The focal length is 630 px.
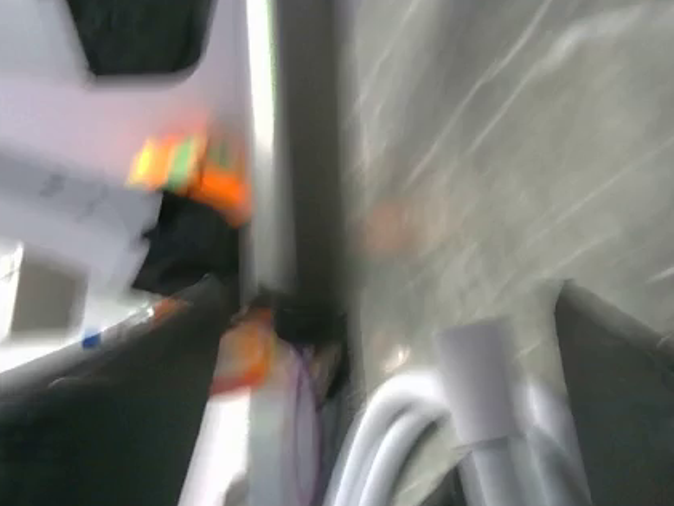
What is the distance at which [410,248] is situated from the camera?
1.165 ft

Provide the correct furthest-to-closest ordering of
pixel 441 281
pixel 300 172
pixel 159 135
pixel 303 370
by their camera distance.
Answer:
pixel 159 135
pixel 303 370
pixel 441 281
pixel 300 172

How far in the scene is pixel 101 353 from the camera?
104 millimetres

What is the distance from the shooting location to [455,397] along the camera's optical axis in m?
0.166

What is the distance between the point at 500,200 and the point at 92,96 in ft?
1.999

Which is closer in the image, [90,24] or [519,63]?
[519,63]

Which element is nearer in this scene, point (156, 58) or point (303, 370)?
point (156, 58)

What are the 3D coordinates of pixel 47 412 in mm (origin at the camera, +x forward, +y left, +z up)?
(85, 36, -20)

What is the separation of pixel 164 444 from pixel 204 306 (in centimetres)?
3.1

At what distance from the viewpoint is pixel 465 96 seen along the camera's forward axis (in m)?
0.304

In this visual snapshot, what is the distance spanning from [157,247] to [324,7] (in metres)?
0.334

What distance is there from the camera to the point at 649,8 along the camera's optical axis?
0.170 m

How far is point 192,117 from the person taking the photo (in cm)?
75.3

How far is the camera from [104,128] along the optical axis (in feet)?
2.501

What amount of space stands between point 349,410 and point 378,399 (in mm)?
134

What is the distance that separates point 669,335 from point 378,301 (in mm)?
262

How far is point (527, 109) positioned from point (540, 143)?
2.0 cm

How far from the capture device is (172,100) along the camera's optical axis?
0.735 m

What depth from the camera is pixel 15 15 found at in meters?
0.318

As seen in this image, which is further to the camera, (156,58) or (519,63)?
(156,58)

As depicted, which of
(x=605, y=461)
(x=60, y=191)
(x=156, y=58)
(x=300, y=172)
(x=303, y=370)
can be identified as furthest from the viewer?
(x=303, y=370)

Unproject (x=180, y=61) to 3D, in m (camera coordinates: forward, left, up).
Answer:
(0.335, 0.081, 0.100)

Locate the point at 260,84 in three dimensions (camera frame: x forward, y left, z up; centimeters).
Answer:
(13.9, 1.7, 3.7)
